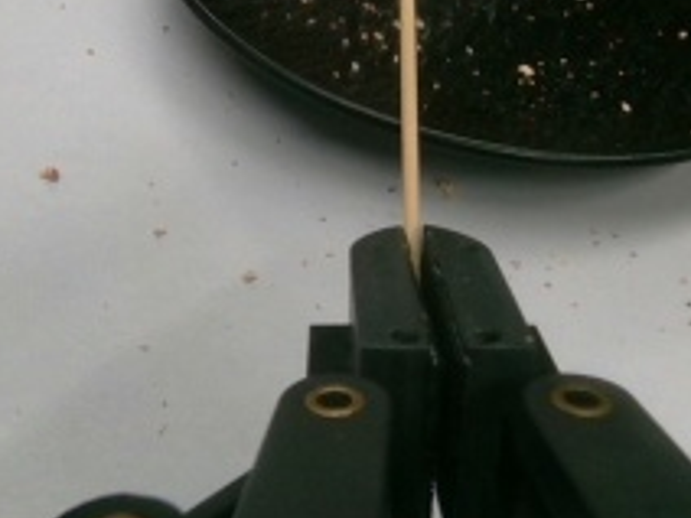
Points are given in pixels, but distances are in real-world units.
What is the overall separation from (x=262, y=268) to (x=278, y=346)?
0.020m

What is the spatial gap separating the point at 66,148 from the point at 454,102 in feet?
0.322

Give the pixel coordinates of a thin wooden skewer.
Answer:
(405, 53)

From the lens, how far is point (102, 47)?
200mm

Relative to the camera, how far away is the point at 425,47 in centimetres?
20.1

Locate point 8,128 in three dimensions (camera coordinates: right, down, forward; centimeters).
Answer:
(-8.6, -3.3, 17.7)

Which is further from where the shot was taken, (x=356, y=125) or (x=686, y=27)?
(x=686, y=27)

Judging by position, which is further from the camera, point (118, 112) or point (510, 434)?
point (118, 112)

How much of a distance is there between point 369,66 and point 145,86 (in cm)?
6.2

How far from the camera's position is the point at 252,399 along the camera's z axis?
0.465ft

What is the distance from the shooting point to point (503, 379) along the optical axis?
76 millimetres

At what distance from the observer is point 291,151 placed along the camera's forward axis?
0.603ft

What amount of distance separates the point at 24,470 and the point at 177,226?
0.062m

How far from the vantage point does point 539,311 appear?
162 mm

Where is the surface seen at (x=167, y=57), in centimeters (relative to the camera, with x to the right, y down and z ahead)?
(-5.1, -5.8, 20.1)

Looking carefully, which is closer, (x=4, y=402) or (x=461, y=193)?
(x=4, y=402)

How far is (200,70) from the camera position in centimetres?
19.8

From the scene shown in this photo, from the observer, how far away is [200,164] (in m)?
0.177
